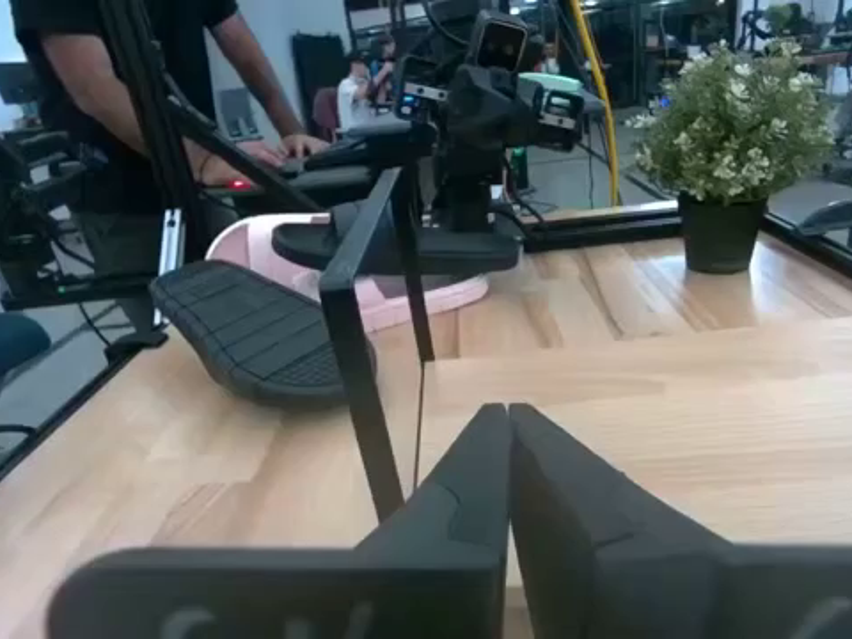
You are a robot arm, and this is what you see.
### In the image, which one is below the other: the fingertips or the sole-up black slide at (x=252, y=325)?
The fingertips.

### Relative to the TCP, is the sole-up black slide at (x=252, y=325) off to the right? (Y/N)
N.

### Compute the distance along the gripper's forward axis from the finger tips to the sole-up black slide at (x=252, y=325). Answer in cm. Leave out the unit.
34.3

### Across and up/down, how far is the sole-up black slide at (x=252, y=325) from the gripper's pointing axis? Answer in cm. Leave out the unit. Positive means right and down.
[-17.9, 11.2]

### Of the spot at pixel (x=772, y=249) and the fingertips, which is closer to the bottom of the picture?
The fingertips.

